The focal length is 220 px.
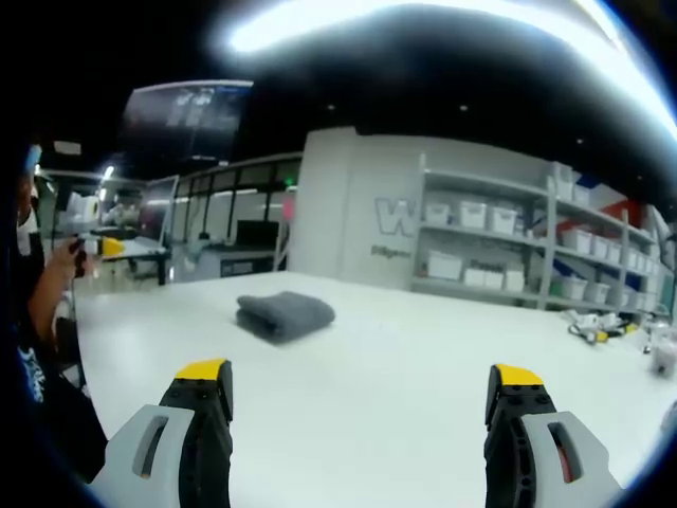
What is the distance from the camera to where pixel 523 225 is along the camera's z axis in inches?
83.24

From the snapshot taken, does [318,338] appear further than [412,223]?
No

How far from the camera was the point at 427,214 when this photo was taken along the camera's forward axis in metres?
2.179

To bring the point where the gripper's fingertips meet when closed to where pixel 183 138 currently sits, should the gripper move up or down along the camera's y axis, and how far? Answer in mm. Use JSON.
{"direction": "up", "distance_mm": 502}

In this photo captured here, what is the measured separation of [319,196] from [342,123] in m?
1.197

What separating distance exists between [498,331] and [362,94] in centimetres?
312.7

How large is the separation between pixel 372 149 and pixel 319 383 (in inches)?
117.44

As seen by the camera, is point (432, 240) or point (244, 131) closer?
point (432, 240)

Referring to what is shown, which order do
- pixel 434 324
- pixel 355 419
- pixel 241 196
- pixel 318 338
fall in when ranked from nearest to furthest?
pixel 355 419
pixel 318 338
pixel 434 324
pixel 241 196

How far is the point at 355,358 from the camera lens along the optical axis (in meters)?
0.396

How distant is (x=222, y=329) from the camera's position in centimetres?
41.7

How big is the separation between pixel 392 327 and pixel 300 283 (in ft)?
1.907

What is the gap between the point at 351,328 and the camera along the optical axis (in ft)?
1.805

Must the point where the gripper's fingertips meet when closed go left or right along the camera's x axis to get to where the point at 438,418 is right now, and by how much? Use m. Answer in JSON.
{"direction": "right", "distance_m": 0.104}

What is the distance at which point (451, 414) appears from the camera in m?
0.234

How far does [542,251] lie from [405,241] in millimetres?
1846

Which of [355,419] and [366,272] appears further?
[366,272]

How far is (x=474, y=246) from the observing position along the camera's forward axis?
2.394m

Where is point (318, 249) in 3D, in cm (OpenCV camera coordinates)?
(-42.4, -17.1, 294.1)

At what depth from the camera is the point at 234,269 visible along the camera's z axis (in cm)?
230.2

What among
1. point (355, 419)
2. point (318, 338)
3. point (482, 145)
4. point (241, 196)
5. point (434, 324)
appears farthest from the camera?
point (241, 196)

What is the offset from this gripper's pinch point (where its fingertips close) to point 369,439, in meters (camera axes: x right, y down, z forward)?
(0.009, 0.143, 0.066)

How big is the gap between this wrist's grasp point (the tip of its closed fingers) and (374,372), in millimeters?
263

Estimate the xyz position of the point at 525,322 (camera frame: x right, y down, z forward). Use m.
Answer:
(0.685, 0.236, 0.665)

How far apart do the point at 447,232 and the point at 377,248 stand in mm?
892

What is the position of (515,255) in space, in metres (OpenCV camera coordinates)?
(2.010, -0.081, 2.210)

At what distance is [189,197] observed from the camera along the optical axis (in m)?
4.414
